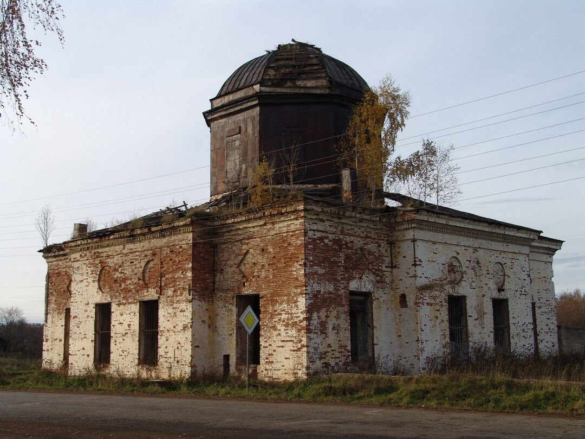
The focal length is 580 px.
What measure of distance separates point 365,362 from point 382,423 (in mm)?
6499

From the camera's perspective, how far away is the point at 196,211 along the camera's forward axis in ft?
57.8

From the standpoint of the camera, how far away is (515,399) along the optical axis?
10.8 metres

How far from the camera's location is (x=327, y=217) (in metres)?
15.3

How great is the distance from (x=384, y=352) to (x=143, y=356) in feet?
24.0

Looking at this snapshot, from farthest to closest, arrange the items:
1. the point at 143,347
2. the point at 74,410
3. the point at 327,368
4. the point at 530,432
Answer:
1. the point at 143,347
2. the point at 327,368
3. the point at 74,410
4. the point at 530,432

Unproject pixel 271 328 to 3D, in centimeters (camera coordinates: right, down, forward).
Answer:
(-56, 285, 1523)

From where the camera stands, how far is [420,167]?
67.4ft

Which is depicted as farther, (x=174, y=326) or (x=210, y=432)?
(x=174, y=326)

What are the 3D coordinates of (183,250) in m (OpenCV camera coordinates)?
(-3.21, 0.91, 17.05)

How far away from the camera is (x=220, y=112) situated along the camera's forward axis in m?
21.0

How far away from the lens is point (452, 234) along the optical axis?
17.5 metres

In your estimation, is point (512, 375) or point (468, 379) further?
point (512, 375)

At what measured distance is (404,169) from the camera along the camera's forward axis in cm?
2033

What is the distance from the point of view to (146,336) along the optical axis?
709 inches

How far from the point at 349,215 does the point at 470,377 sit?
17.5 ft

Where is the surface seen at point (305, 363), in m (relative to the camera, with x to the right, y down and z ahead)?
(0.32, 3.52, 14.19)

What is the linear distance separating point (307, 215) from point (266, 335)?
3361 millimetres

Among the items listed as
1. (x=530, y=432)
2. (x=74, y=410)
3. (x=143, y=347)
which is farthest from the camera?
(x=143, y=347)

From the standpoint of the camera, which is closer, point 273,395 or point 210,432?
point 210,432

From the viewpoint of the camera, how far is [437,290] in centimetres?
1667

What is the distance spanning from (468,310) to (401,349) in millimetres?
2772

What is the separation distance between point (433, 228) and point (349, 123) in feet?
16.7
